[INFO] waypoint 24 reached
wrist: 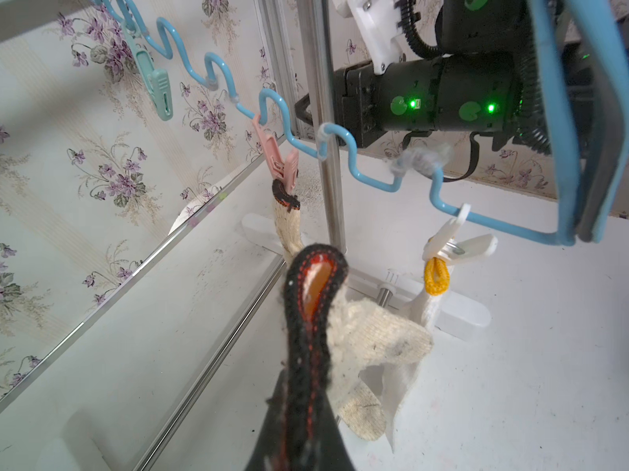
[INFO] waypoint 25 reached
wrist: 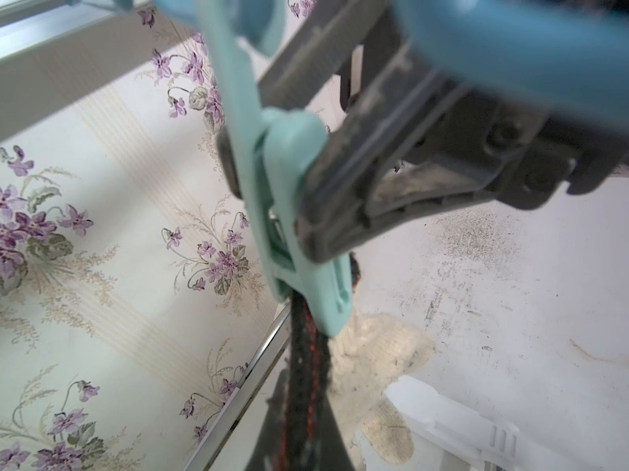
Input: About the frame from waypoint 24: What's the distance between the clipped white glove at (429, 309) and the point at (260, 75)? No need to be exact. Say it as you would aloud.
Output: sixty-three centimetres
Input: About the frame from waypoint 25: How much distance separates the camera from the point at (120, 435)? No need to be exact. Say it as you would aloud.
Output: twenty-seven centimetres
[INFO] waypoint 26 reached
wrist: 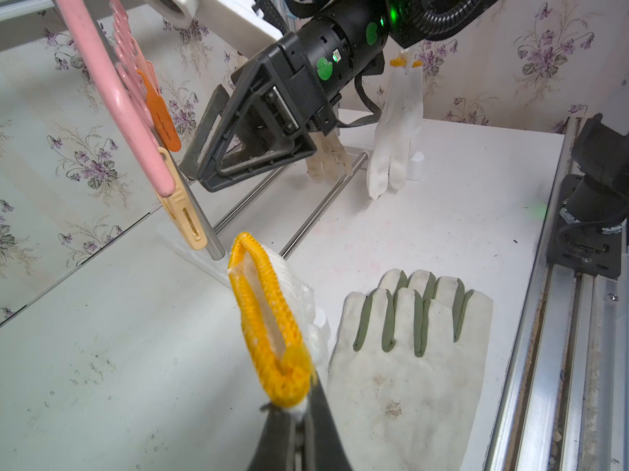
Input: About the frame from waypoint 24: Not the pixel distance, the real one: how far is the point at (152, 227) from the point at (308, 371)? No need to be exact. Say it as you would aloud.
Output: fifty-six centimetres
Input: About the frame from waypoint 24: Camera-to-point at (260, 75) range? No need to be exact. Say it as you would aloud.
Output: sixty-two centimetres
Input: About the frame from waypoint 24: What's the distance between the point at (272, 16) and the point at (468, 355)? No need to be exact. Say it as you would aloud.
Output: sixty-nine centimetres
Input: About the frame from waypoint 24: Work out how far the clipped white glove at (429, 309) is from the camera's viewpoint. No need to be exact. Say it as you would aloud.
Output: nineteen centimetres
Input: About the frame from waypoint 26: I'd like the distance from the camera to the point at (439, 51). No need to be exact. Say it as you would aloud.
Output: sixty-seven centimetres
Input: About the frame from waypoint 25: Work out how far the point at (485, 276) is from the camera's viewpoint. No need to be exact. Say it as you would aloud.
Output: thirty-five centimetres
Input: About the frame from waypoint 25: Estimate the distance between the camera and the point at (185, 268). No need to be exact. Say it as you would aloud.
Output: thirty-one centimetres
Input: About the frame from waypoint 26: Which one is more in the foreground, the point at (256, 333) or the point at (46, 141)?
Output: the point at (256, 333)
